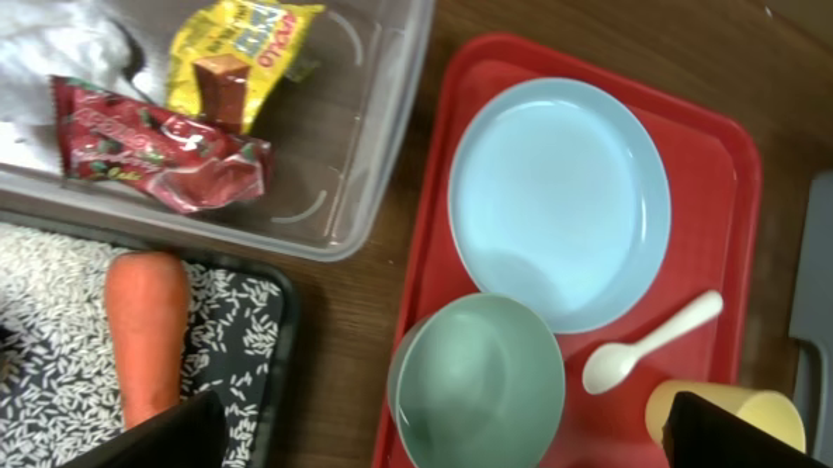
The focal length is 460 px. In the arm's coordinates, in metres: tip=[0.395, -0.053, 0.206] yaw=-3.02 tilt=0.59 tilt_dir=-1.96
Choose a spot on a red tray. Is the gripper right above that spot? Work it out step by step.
Red tray: at (423, 253)
Spot straight below the gripper: (345, 320)
Error right in the image ≈ 0.051 m
Error up in the image ≈ 0.045 m
Image right, in the arm's axes = (cos(yaw), sin(yaw)) = (cos(-3.02), sin(-3.02)) = (-0.993, -0.121)
Image up, in the arm's axes = (-sin(yaw), cos(yaw)) = (0.121, -0.993)
Move = error right × image right + error up × image up = 0.051 × (-0.993, -0.121) + 0.045 × (0.121, -0.993) = (-0.045, -0.051) m
New position = tip + move = (0.395, -0.053) + (-0.045, -0.051) = (0.350, -0.104) m
Distance to move = √((-0.045)² + (-0.051)²) = 0.068 m
Lined up (within 0.02 m)? 0.068 ≥ 0.02, so no
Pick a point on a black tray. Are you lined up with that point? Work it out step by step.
Black tray: at (269, 409)
Spot straight below the gripper: (345, 320)
Error right in the image ≈ -0.046 m
Error up in the image ≈ -0.055 m
Image right, in the arm's axes = (cos(yaw), sin(yaw)) = (cos(-3.02), sin(-3.02)) = (-0.993, -0.121)
Image up, in the arm's axes = (-sin(yaw), cos(yaw)) = (0.121, -0.993)
Move = error right × image right + error up × image up = -0.046 × (-0.993, -0.121) + (-0.055) × (0.121, -0.993) = (0.039, 0.060) m
New position = tip + move = (0.395, -0.053) + (0.039, 0.060) = (0.434, 0.007) m
Distance to move = √(0.039² + 0.060²) = 0.072 m
Lined up (within 0.02 m)? 0.072 ≥ 0.02, so no
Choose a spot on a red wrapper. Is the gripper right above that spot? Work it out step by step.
Red wrapper: at (142, 141)
Spot straight below the gripper: (345, 320)
Error right in the image ≈ -0.112 m
Error up in the image ≈ 0.100 m
Image right, in the arm's axes = (cos(yaw), sin(yaw)) = (cos(-3.02), sin(-3.02)) = (-0.993, -0.121)
Image up, in the arm's axes = (-sin(yaw), cos(yaw)) = (0.121, -0.993)
Move = error right × image right + error up × image up = -0.112 × (-0.993, -0.121) + 0.100 × (0.121, -0.993) = (0.123, -0.086) m
New position = tip + move = (0.395, -0.053) + (0.123, -0.086) = (0.518, -0.139) m
Distance to move = √(0.123² + (-0.086)²) = 0.150 m
Lined up (within 0.02 m)? 0.150 ≥ 0.02, so no
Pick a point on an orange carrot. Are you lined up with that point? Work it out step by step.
Orange carrot: at (145, 330)
Spot straight below the gripper: (345, 320)
Error right in the image ≈ -0.106 m
Error up in the image ≈ 0.000 m
Image right, in the arm's axes = (cos(yaw), sin(yaw)) = (cos(-3.02), sin(-3.02)) = (-0.993, -0.121)
Image up, in the arm's axes = (-sin(yaw), cos(yaw)) = (0.121, -0.993)
Move = error right × image right + error up × image up = -0.106 × (-0.993, -0.121) + 0.000 × (0.121, -0.993) = (0.105, 0.013) m
New position = tip + move = (0.395, -0.053) + (0.105, 0.013) = (0.500, -0.040) m
Distance to move = √(0.105² + 0.013²) = 0.106 m
Lined up (within 0.02 m)? 0.106 ≥ 0.02, so no
